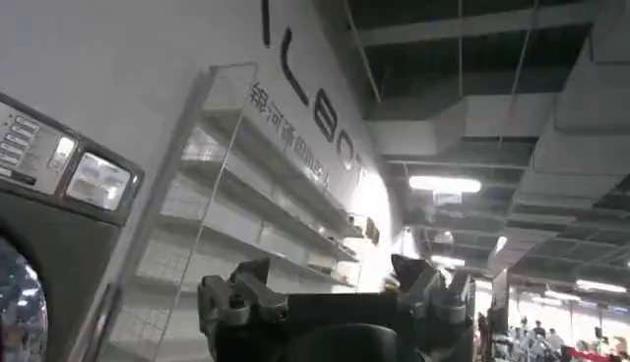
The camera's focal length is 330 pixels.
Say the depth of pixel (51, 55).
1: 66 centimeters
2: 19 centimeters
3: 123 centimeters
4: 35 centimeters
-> 3: 123 centimeters
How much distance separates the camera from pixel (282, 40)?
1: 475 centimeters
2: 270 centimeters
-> 2: 270 centimeters
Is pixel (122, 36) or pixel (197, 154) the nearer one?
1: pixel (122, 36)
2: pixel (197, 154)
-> 1: pixel (122, 36)
